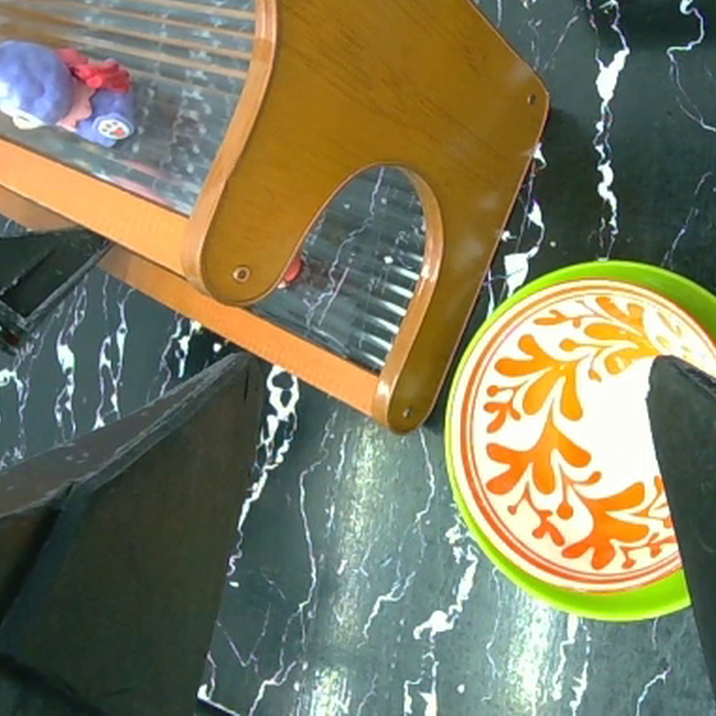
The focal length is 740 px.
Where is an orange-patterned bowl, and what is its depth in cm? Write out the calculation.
Pixel: (559, 491)
Opposite edges: (524, 587), (674, 275)
Size in pixels = √((674 - 524)² + (587 - 275)²) = 346 px
Real size ≈ 14.7 cm
Depth = focal length × real size / size in pixels = 740 × 14.7 / 346 = 31.4 cm
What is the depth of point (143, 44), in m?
0.319
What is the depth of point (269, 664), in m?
0.393
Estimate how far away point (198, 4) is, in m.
0.302
